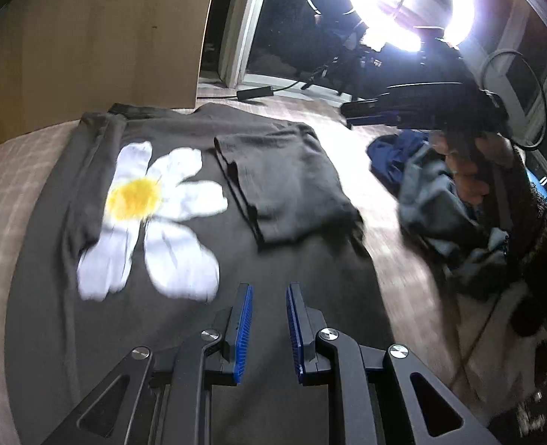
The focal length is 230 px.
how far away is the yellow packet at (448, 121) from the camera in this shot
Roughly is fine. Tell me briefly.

I can't spot any yellow packet.

Which is the far one, the surface at (372, 158) or the surface at (82, 308)? Use a full sentence.

Seen from the camera, of the surface at (372, 158) and the surface at (82, 308) the further one is the surface at (372, 158).

Estimate how far from the lens the surface at (139, 275) is. Roughly is fine. Use a full sentence.

In this image, the depth of the surface at (139, 275) is roughly 153 millimeters.

